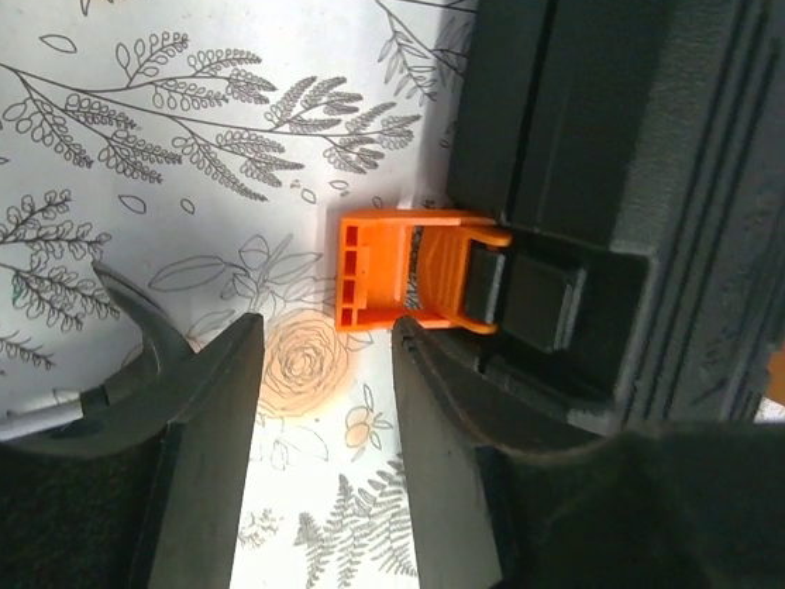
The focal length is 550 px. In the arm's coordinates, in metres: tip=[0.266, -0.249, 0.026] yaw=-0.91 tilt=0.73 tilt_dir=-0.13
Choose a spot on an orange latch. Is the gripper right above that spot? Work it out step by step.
Orange latch: at (378, 237)
Spot straight below the gripper: (293, 301)
Error right in the image: about 0.026 m
Error up in the image: about 0.018 m
Image right, in the arm's axes = (cos(yaw), sin(yaw)) = (cos(-0.91), sin(-0.91)) = (0.614, -0.790)
Image up, in the arm's axes = (-sin(yaw), cos(yaw)) = (0.790, 0.614)
Move = error right * image right + error up * image up = 0.026 * (0.614, -0.790) + 0.018 * (0.790, 0.614) = (0.030, -0.009) m
New position = tip + move = (0.266, -0.249) + (0.030, -0.009) = (0.296, -0.258) m
Length of the move = sqrt(0.030^2 + (-0.009)^2) = 0.031 m
Lined up (within 0.02 m)? 0.031 >= 0.02, so no
